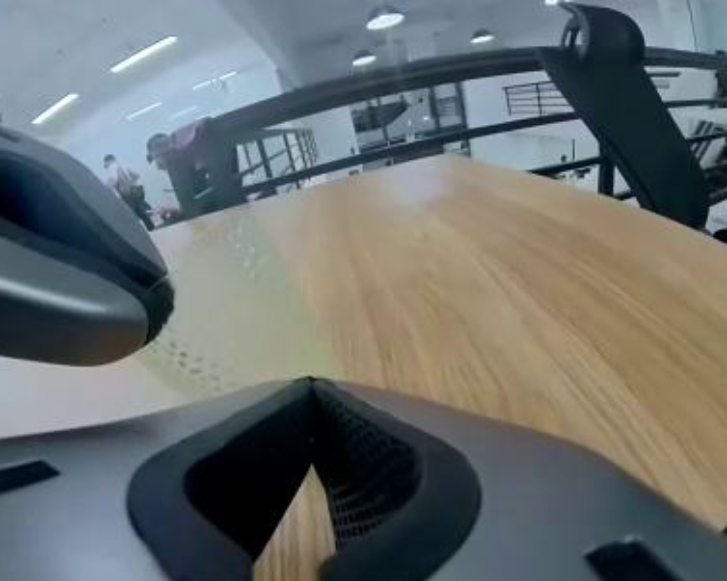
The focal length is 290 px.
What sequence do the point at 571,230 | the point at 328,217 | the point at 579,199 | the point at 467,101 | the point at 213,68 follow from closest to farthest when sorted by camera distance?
the point at 571,230
the point at 579,199
the point at 328,217
the point at 213,68
the point at 467,101

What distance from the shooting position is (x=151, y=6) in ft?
7.081

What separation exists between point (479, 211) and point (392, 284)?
17.8cm

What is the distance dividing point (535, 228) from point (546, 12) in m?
6.240

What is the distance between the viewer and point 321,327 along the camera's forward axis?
0.223 metres

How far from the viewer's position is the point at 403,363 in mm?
179

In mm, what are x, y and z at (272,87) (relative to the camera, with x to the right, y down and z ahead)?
(-1494, -3474, 4079)

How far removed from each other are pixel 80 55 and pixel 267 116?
5217mm

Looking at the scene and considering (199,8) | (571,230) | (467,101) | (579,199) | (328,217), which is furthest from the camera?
(467,101)

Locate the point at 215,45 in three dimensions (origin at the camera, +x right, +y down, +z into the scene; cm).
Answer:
(-231.7, -392.7, 327.8)

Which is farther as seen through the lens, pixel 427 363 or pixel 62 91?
pixel 62 91

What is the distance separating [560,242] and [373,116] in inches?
260.35

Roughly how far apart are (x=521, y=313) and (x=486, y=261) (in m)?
0.075

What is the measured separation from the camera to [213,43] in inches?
127.68

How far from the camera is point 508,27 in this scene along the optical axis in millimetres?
4043

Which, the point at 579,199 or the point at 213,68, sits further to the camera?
the point at 213,68

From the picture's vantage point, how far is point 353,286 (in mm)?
263

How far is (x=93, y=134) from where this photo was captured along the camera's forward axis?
3632mm

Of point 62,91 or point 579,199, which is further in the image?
point 62,91

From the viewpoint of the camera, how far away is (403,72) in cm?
67.3

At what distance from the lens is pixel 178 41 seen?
2.986m

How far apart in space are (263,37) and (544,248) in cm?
372.3

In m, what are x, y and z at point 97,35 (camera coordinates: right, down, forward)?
(-3.773, -3.578, 2.111)
